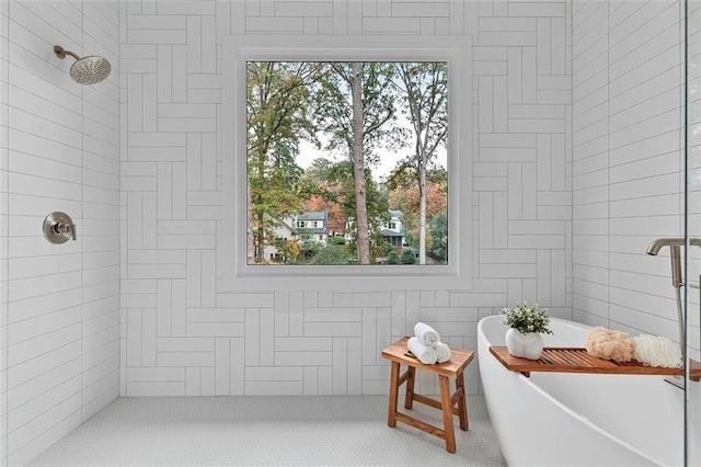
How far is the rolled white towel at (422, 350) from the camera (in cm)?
194.8
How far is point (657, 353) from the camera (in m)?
1.516
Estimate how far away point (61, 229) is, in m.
1.835
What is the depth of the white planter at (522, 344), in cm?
160.0
